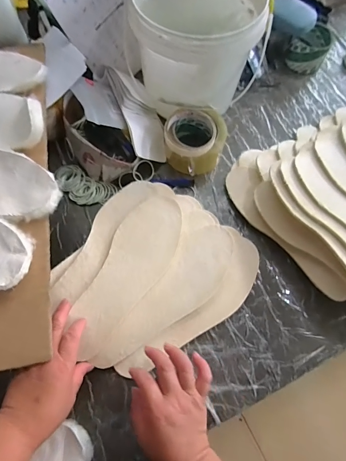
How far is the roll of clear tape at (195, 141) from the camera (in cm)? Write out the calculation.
Endpoints: (195, 108), (195, 176)
Real size ≈ 12.0 cm
Apparent size = 176 - 108 = 68 px
Focal length ≈ 320 px
Depth = focal length · real size / apparent size = 320 · 12.0 / 68 = 56.5 cm
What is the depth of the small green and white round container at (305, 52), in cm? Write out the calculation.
Endpoints: (322, 24), (295, 72)
Real size ≈ 11.7 cm
Apparent size = √((322 - 295)² + (72 - 24)²) = 55 px
Depth = focal length · real size / apparent size = 320 · 11.7 / 55 = 68.1 cm
